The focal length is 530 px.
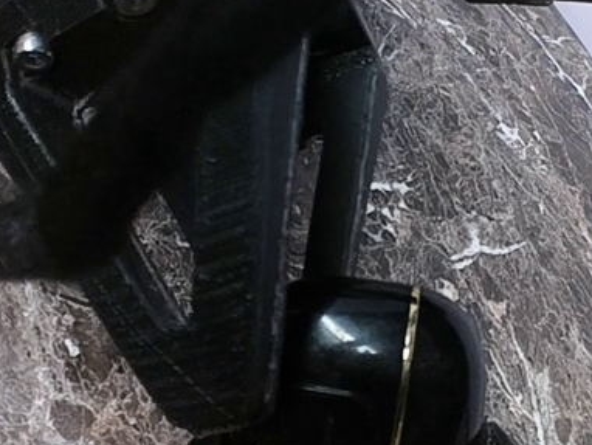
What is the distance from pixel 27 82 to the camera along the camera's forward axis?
7.6 centimetres

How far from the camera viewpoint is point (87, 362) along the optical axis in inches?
7.82

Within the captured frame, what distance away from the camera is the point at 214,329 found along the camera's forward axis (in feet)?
0.230

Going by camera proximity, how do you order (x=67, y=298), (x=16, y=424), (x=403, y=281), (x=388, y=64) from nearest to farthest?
(x=16, y=424), (x=67, y=298), (x=403, y=281), (x=388, y=64)

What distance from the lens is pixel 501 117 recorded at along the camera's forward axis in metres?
0.382

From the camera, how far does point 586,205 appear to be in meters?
0.376

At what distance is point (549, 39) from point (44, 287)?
51.6 cm

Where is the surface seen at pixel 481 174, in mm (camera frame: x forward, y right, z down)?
(341, 124, -31)

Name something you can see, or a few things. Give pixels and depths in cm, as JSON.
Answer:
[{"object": "case", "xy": [369, 420], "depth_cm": 7.9}]

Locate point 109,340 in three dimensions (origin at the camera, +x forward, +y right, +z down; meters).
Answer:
(0.206, -0.077, 0.049)

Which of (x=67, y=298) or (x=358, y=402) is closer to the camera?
(x=358, y=402)

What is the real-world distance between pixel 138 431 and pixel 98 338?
4.1 centimetres

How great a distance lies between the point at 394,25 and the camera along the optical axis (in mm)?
383

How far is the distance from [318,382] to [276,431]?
0.011 m

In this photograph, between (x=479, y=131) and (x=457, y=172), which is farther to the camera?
(x=479, y=131)

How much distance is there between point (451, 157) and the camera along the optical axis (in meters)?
0.337

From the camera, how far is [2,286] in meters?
0.198

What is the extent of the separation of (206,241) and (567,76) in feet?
1.667
